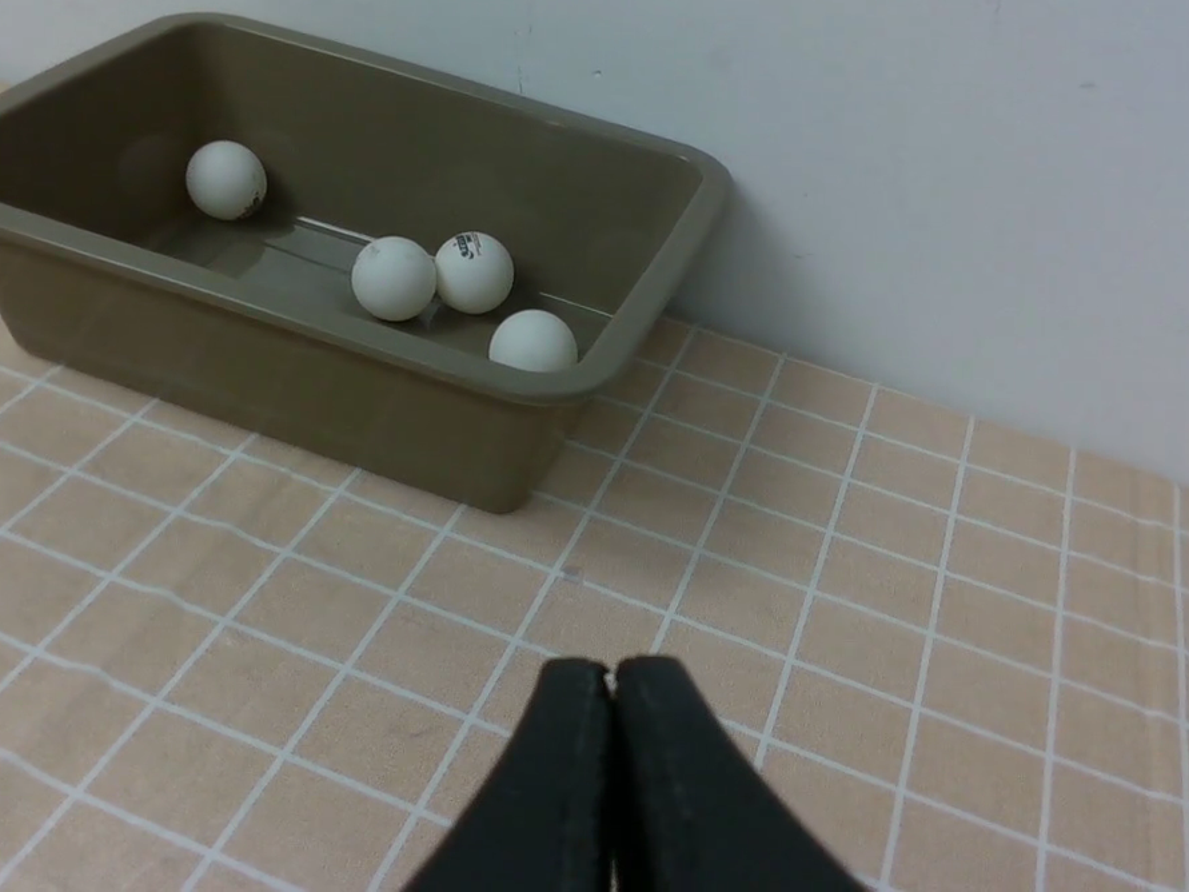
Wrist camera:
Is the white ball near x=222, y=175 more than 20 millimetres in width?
yep
